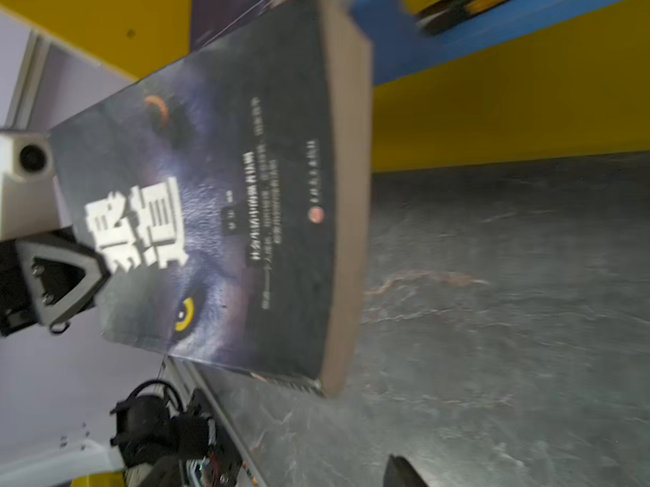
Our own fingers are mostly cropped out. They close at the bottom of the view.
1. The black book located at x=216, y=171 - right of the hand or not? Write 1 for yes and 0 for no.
0
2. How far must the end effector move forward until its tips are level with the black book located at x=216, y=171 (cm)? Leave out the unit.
11.4
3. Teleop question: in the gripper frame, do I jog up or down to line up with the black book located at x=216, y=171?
up
